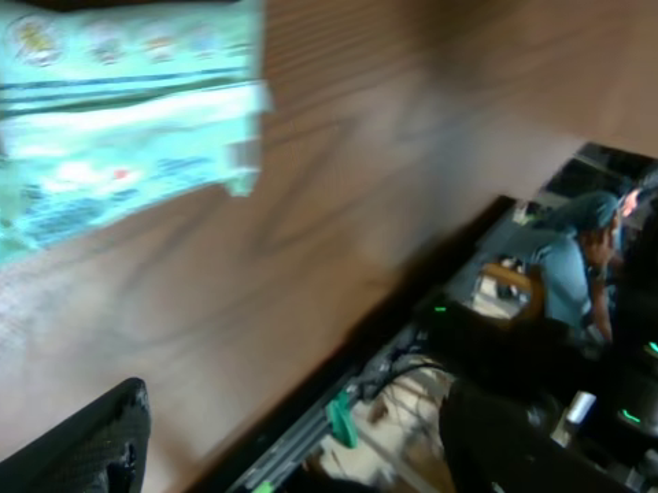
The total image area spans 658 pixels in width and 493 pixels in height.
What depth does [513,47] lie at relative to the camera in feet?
1.330

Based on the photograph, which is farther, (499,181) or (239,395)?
(499,181)

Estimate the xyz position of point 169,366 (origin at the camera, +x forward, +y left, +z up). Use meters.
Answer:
(0.241, 0.089, -0.067)

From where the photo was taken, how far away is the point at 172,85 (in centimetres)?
14.6

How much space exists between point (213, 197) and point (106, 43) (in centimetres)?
9.7

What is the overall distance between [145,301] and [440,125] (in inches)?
10.42

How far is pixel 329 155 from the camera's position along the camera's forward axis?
0.271 m

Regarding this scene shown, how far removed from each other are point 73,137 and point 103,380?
134mm

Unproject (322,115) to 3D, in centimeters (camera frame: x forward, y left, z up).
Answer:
(25.2, 0.4, 7.4)

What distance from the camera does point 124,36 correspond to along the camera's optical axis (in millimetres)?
130

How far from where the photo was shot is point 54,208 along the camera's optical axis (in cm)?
13.2

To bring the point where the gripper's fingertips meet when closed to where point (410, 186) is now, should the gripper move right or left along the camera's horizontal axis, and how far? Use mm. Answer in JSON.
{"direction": "right", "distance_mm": 74}

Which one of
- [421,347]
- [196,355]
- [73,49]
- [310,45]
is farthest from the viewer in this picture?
[421,347]

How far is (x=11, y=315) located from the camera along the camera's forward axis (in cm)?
16.2

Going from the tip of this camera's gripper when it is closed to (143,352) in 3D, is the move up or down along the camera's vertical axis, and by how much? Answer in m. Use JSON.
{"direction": "down", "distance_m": 0.021}

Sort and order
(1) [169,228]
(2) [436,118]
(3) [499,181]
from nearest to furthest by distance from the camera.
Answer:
(1) [169,228], (2) [436,118], (3) [499,181]

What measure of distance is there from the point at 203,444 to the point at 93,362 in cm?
12.5

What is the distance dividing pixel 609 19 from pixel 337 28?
0.501 metres

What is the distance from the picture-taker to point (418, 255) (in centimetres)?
43.6

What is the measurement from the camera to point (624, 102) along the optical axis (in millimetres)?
712

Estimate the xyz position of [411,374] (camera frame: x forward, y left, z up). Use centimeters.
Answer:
(42.2, -7.6, -11.9)

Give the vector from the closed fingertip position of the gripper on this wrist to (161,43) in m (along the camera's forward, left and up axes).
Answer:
(0.045, 0.046, 0.100)

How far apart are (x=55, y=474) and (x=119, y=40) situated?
12.1 cm

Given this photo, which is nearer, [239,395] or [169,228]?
[169,228]

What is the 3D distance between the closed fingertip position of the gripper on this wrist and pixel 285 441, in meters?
0.277

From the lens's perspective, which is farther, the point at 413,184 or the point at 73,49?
the point at 413,184

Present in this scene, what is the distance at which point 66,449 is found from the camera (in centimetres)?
6.1
